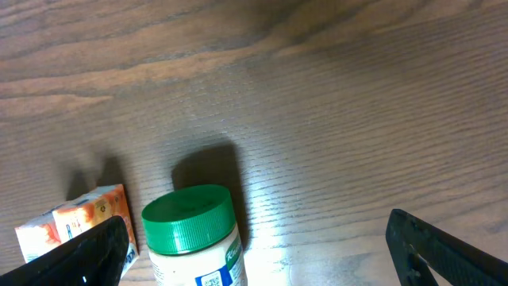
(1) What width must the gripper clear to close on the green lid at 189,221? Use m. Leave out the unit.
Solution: 0.059
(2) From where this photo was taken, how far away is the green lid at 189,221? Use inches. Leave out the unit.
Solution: 6.4
